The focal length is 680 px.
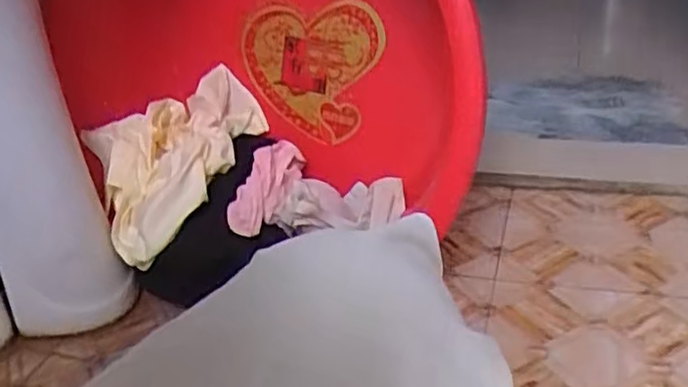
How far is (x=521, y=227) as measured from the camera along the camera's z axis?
1145mm

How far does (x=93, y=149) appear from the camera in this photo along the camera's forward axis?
1000 millimetres

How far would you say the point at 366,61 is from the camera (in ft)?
3.34

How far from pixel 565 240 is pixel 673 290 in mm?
187

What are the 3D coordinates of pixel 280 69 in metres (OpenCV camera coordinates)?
(-0.104, -0.203, 1.117)

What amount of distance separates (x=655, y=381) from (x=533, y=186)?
46.1 centimetres

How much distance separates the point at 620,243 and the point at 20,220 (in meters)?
0.92

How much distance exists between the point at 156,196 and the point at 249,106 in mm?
226

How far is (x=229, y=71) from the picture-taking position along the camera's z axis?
1.11m

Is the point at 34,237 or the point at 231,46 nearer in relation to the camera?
the point at 34,237

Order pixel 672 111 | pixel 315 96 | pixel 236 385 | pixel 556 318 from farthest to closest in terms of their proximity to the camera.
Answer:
pixel 672 111, pixel 315 96, pixel 556 318, pixel 236 385

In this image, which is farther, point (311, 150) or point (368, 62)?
point (311, 150)

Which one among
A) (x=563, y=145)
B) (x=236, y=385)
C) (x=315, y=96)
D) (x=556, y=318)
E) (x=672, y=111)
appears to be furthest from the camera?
(x=672, y=111)

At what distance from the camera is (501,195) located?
1.22 metres

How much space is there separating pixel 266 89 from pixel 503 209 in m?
0.46

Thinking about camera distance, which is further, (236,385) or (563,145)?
(563,145)

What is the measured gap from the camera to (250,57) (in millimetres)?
1098

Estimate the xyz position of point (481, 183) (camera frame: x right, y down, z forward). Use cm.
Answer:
(25.2, -1.9, 124.6)

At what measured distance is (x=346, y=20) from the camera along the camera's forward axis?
993 millimetres

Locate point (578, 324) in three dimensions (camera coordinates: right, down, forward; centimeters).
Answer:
(32.2, 18.1, 93.6)

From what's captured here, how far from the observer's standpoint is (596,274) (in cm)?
102.4

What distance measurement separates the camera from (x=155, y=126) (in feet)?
3.35

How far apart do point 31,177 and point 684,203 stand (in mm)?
1034
